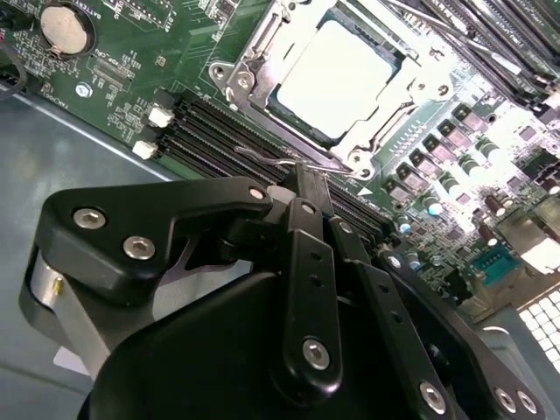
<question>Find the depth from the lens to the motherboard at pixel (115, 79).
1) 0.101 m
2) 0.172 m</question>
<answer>2) 0.172 m</answer>
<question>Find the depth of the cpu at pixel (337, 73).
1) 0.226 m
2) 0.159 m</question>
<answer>2) 0.159 m</answer>
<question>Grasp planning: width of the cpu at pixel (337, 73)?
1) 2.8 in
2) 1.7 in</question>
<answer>2) 1.7 in</answer>
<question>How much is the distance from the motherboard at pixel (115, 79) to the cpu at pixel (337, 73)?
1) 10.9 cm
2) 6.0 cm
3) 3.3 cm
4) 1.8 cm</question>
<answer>1) 10.9 cm</answer>
